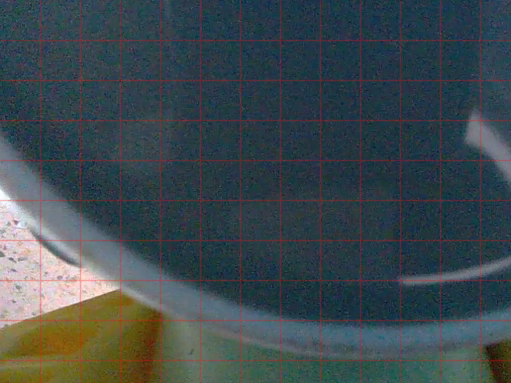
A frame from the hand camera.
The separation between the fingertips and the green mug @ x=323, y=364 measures 39 millimetres.
